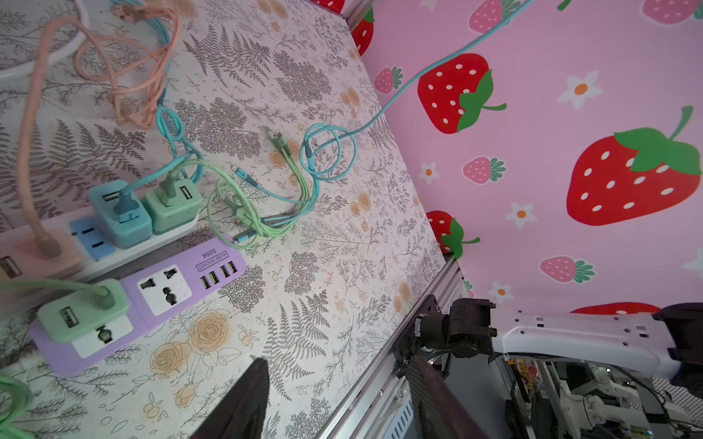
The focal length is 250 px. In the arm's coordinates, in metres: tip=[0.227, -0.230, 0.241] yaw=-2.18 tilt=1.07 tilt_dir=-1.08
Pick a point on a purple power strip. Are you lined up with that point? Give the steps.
Purple power strip: at (235, 253)
Going straight down, the gripper lands at: (192, 361)
Offset right in the image ≈ 0.015 m
Offset up in the image ≈ 0.104 m
Image right, in the arm's axes = (cos(yaw), sin(yaw)) = (cos(-2.18), sin(-2.18)) = (-0.572, -0.820)
Image up, in the arm's axes = (-sin(yaw), cos(yaw)) = (0.820, -0.572)
Move = offset right · image right + offset up · image up = 0.015 · (-0.572, -0.820) + 0.104 · (0.820, -0.572) = (0.077, -0.072) m
New position = tip + move = (0.227, -0.230) + (0.077, -0.072) = (0.304, -0.302) m
Length of the move = √(0.077² + (-0.072)²) = 0.105 m
Lined up (within 0.02 m)? 0.105 ≥ 0.02, so no
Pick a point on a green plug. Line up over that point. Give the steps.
Green plug: at (81, 309)
Going straight down, the gripper lands at: (192, 361)
Offset right in the image ≈ -0.090 m
Offset up in the image ≈ 0.032 m
Image right, in the arm's axes = (cos(yaw), sin(yaw)) = (cos(-2.18), sin(-2.18)) = (-0.572, -0.820)
Image up, in the arm's axes = (-sin(yaw), cos(yaw)) = (0.820, -0.572)
Move = offset right · image right + offset up · image up = -0.090 · (-0.572, -0.820) + 0.032 · (0.820, -0.572) = (0.078, 0.055) m
New position = tip + move = (0.227, -0.230) + (0.078, 0.055) = (0.305, -0.175) m
Length of the move = √(0.078² + 0.055²) = 0.095 m
Lined up before the move (within 0.02 m)? 0.095 ≥ 0.02, so no
